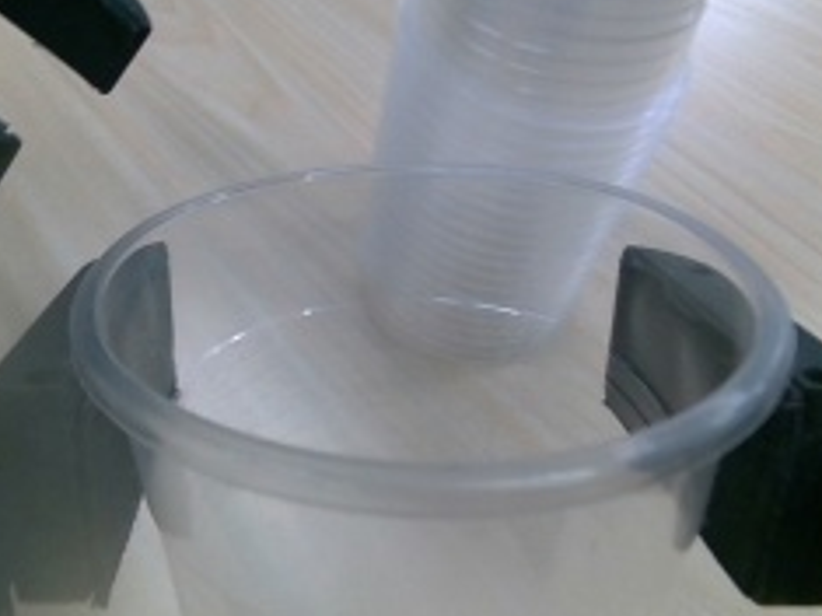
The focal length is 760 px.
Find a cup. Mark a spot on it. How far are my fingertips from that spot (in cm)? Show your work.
Where the fingertips would meet: pixel (387, 295), depth ~ 11.2 cm
Cup: pixel (424, 519), depth ~ 6.1 cm
Ahead = object depth - fingertip depth = 6.1 - 11.2 = -5.1 cm
Right of the fingertips ~ -0.1 cm
Down from the fingertips ~ 1.5 cm
Total distance = sqrt(ahead**2 + right**2 + down**2) = sqrt((-5.1)**2 + (-0.1)**2 + 1.5**2) = 5.3 cm
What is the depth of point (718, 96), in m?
0.332
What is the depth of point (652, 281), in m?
0.104
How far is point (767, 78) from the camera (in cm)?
34.5
